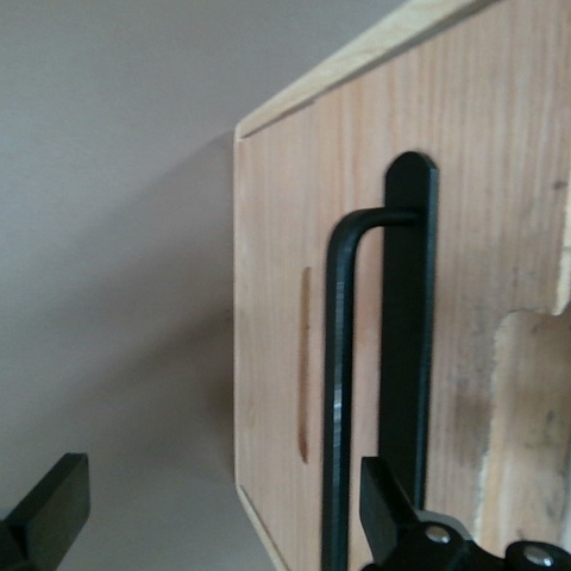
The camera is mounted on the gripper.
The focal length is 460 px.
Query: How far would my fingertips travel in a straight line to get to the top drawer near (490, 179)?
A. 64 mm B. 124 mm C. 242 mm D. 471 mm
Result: B
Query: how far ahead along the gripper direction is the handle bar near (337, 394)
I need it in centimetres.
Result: 0.9 cm.
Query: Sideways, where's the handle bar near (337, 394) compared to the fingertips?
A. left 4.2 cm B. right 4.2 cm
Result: B
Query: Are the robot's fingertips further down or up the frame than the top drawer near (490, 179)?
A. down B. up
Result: A
